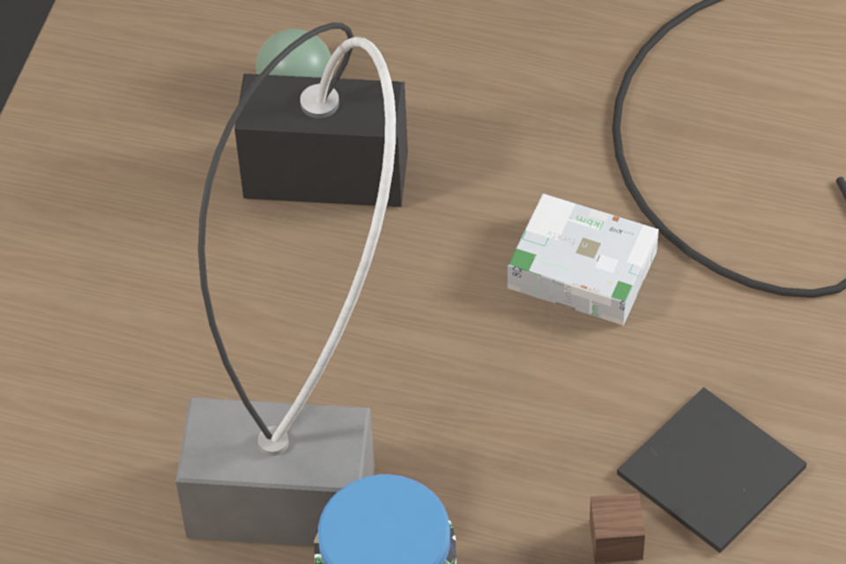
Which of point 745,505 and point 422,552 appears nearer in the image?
point 422,552

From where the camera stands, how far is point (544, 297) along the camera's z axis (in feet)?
6.077

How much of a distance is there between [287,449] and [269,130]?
0.851 ft

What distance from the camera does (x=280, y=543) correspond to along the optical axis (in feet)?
5.716

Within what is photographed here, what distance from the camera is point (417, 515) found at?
5.333 ft

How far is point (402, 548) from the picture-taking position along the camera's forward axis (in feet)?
5.289

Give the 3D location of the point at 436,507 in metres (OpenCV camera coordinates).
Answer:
(0.008, 0.139, 1.629)

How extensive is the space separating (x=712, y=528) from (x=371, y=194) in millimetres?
356

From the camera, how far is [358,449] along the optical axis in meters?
1.699

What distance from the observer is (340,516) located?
64.02 inches

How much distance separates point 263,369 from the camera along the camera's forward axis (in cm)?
182.7

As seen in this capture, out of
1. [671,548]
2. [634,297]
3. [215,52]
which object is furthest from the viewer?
[215,52]

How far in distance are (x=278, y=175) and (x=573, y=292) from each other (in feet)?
0.751

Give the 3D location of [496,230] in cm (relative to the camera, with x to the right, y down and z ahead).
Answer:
(5.3, -3.7, 189.3)

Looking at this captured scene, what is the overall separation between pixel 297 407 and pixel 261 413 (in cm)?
5.5

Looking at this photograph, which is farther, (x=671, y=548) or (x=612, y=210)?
(x=612, y=210)

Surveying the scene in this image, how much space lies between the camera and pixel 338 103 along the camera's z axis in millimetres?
1856
